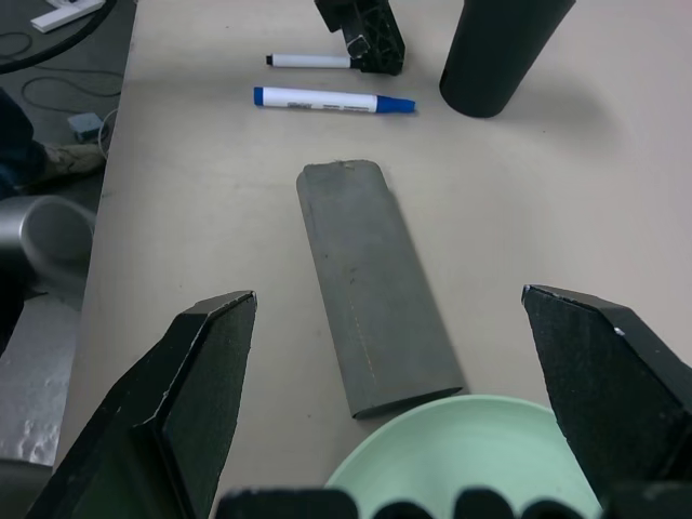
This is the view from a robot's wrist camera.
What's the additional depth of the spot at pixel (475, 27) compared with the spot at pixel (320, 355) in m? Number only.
0.054
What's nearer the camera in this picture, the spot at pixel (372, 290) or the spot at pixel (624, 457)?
spot at pixel (624, 457)
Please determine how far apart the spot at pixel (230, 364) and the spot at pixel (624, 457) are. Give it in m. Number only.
0.073
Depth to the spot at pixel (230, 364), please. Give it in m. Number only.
0.088
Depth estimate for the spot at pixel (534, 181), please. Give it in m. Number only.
0.305
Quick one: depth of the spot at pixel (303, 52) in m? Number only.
0.351
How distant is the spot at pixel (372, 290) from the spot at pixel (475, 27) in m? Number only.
0.191
